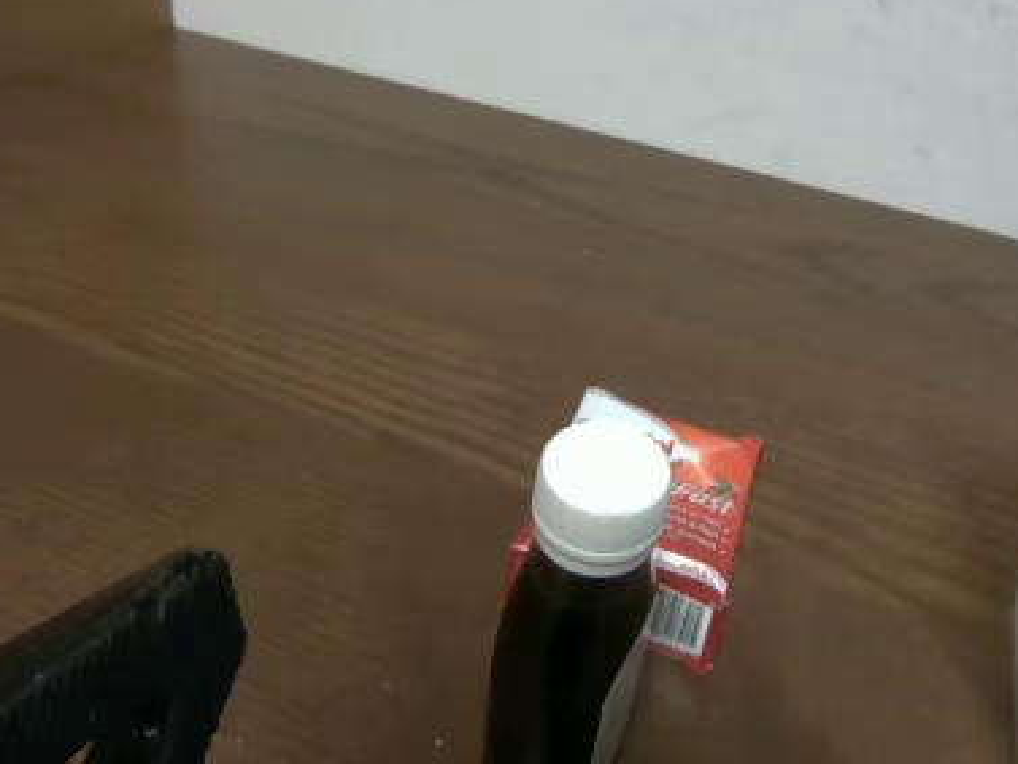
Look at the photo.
Operator: What's the grasp width for the white cap at (600, 503)?
Robot: Best guess: 2.8 cm.
Operator: what is distance between the dark bottle at (568, 638) and the white cap at (600, 503)
Robot: Around 3.6 cm.
